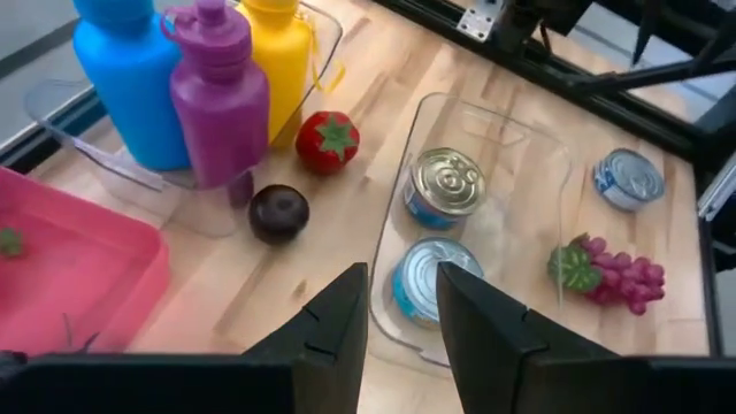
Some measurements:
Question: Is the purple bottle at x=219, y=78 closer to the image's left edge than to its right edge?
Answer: yes

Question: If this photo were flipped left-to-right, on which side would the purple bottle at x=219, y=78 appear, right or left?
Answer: right

